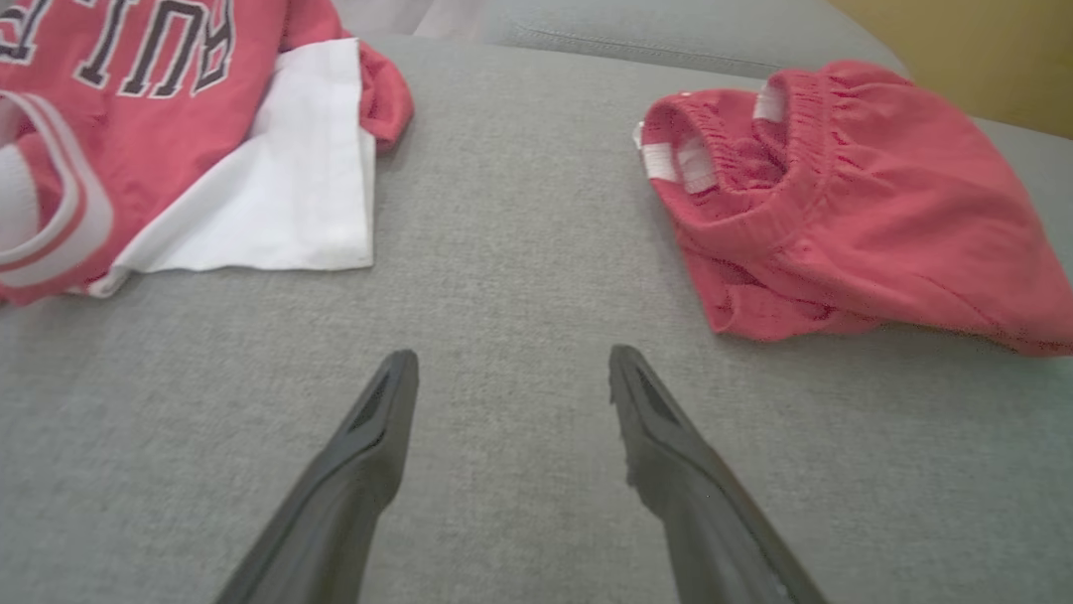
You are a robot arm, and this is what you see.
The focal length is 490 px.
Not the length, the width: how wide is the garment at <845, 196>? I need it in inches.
5.5 inches.
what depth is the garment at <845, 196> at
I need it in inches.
6.8 inches.
